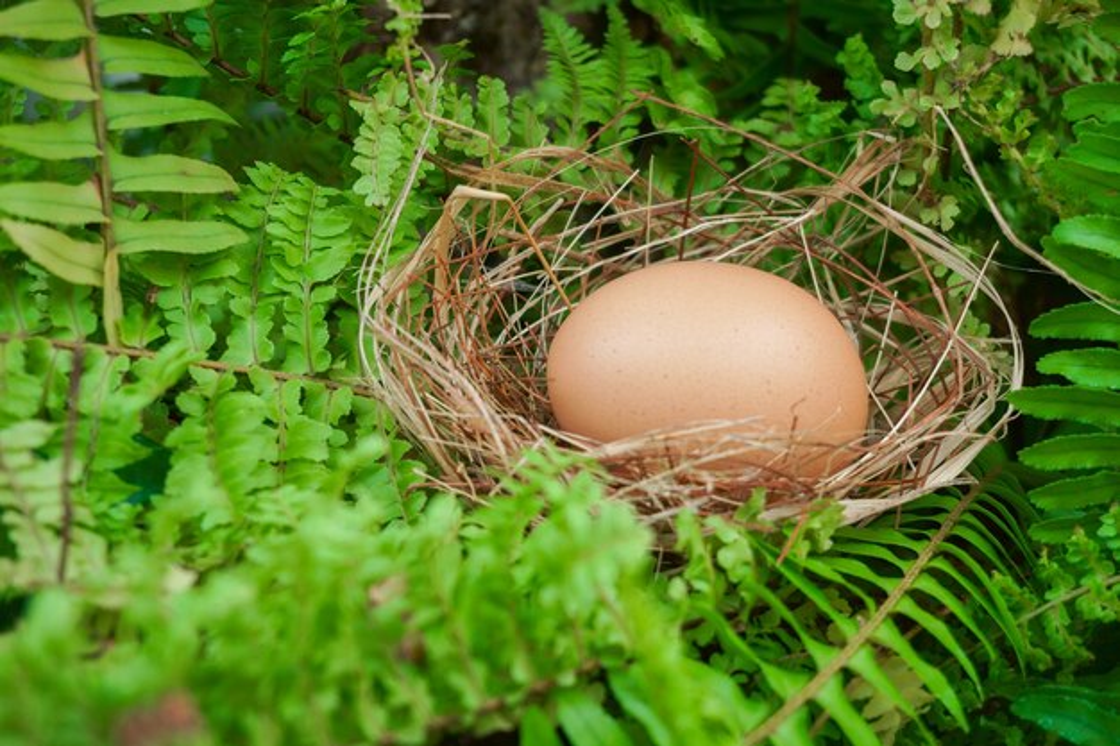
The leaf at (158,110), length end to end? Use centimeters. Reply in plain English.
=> Tip to tip, the leaf at (158,110) measures about 2.3 centimeters.
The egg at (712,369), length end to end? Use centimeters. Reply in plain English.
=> Tip to tip, the egg at (712,369) measures about 5.9 centimeters.
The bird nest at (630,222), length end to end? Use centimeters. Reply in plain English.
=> Tip to tip, the bird nest at (630,222) measures about 13.4 centimeters.
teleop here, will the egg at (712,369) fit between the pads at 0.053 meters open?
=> yes
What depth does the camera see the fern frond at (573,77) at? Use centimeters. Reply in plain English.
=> The fern frond at (573,77) lies at roughly 34.6 centimeters from the camera.
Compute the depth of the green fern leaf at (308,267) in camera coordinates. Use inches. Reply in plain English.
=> The green fern leaf at (308,267) lies at roughly 12.1 inches from the camera.
